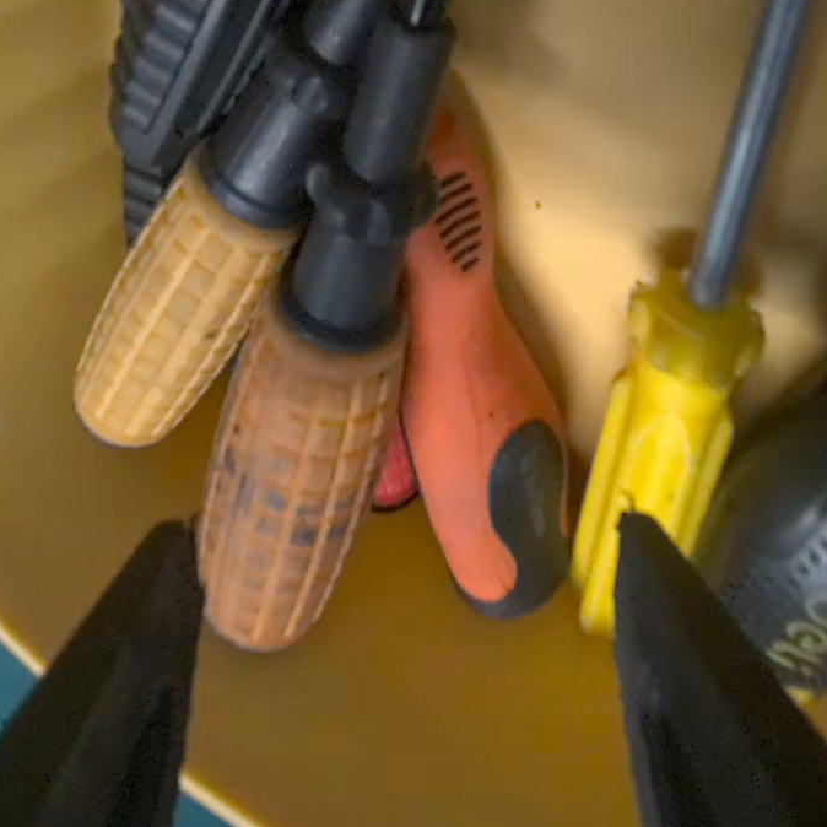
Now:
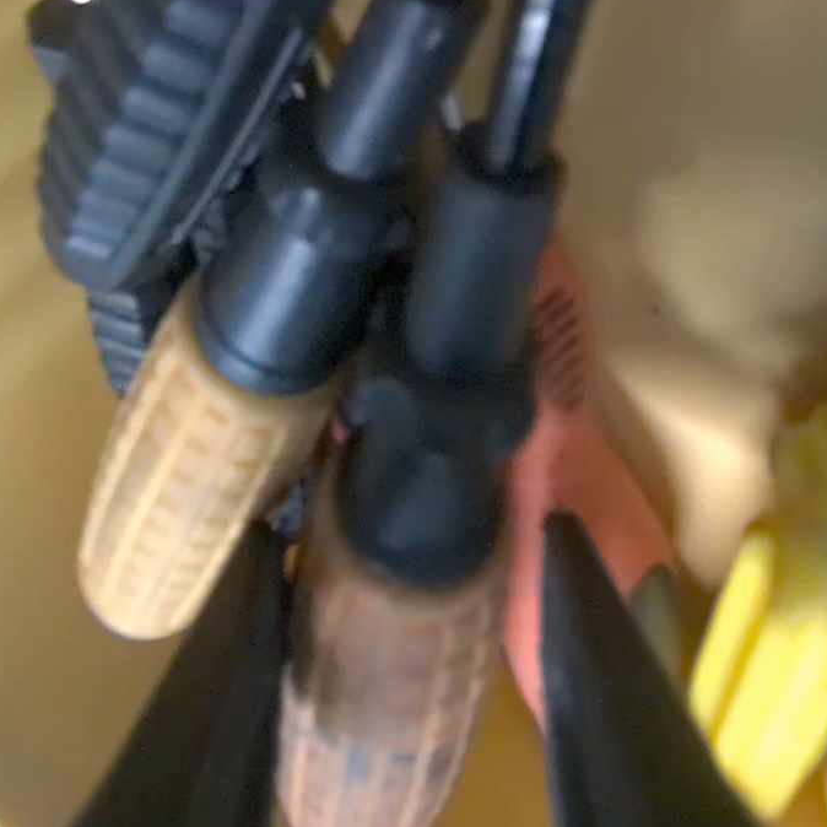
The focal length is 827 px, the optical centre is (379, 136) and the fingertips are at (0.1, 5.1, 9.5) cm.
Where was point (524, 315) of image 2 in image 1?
[425, 142]
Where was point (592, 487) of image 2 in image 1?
[487, 339]
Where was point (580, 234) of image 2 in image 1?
[491, 136]
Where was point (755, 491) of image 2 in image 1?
[614, 358]
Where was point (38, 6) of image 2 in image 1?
out of view
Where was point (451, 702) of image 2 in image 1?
[353, 460]
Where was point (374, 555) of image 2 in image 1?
[303, 324]
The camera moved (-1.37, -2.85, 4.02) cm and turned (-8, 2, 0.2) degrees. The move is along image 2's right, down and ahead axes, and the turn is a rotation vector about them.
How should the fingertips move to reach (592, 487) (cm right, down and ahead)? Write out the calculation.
Same point in image 1: (487, 339)
Lens distortion: small
With the camera's turn undone = (487, 339) rotated by (8, -2, -0.2) degrees = (456, 219)
Parallax in y = 219 - 487 = -268 px
Pixels from centre = 219 - 136 = 83 px
Depth = (focal length × move down - pixels from centre × move ahead) / parallax = (827 × (-2.85) - 83 × 4.02) / (-268) = (-2356.95 - 333.66) / (-268) = -2690.61 / (-268) = 10.0 cm
Right of the camera ≈ 2.6 cm
Down from the camera ≈ 4.0 cm
Offset = (right, down, depth) - fingertips = (2.6, 4.0, 10.0) - (0.1, 5.1, 9.5) = (2.5, -1.1, 0.5) cm
Between the fingers? maybe
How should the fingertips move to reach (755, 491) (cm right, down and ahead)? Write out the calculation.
Same point in image 1: (614, 358)
Lens distortion: small
With the camera's turn undone = (614, 358) rotated by (8, -2, -0.2) degrees = (578, 236)
Parallax in y = 236 - 491 = -255 px
Pixels from centre = 236 - 136 = 100 px
Depth = (focal length × move down - pixels from centre × move ahead) / parallax = (827 × (-2.85) - 100 × 4.02) / (-255) = (-2356.95 - 402) / (-255) = -2758.95 / (-255) = 10.8 cm
Right of the camera ≈ 4.9 cm
Down from the camera ≈ 4.3 cm
Offset = (right, down, depth) - fingertips = (4.9, 4.3, 10.8) - (0.1, 5.1, 9.5) = (4.8, -0.8, 1.3) cm
Between the fingers? no
